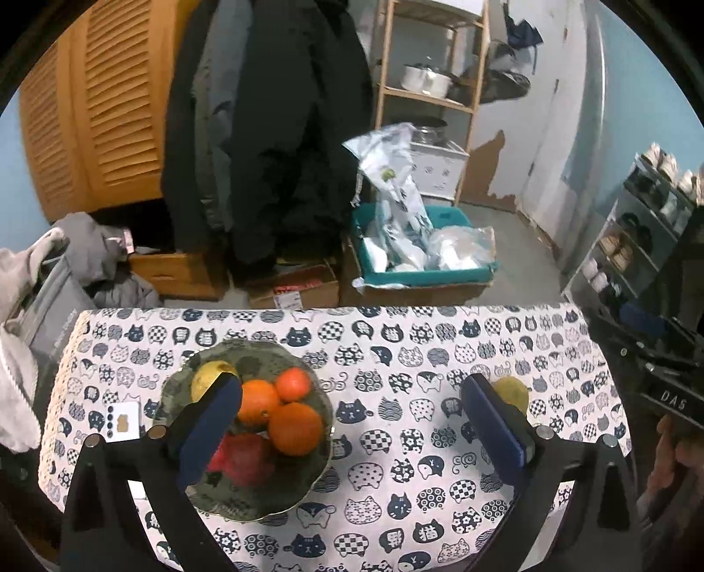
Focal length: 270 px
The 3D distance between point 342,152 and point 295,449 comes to 56 cm.
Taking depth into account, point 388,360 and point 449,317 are 15 cm apart.
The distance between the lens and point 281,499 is 23 cm.
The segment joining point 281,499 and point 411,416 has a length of 21 cm.
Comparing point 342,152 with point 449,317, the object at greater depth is point 342,152.
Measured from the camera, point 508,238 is 146 cm away.
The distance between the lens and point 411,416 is 35 cm.
